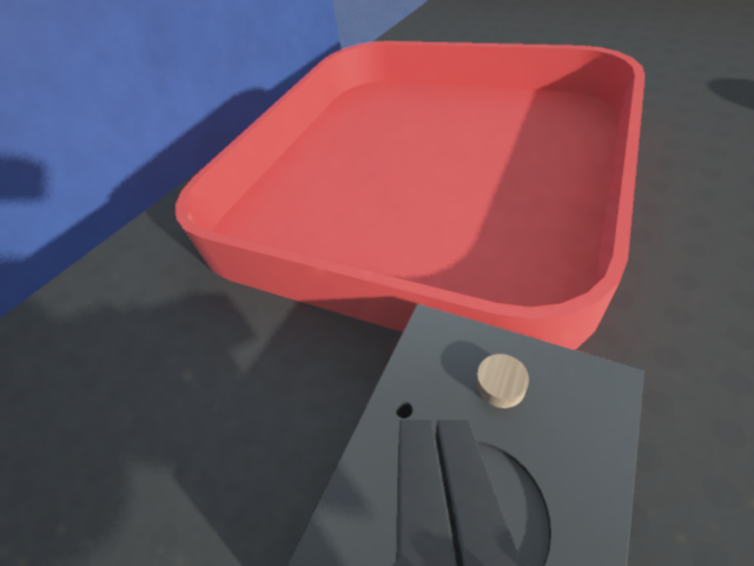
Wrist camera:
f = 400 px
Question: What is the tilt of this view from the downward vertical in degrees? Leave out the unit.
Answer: 41

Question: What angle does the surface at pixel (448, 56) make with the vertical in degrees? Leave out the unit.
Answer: 0

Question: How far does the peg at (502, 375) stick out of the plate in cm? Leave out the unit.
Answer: 0.7

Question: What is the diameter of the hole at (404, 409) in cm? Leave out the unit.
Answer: 0.6

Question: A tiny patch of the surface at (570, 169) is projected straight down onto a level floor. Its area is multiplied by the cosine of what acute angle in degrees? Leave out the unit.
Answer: 0

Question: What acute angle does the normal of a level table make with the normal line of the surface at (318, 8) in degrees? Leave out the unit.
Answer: 90

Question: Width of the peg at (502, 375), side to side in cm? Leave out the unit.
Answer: 1.6

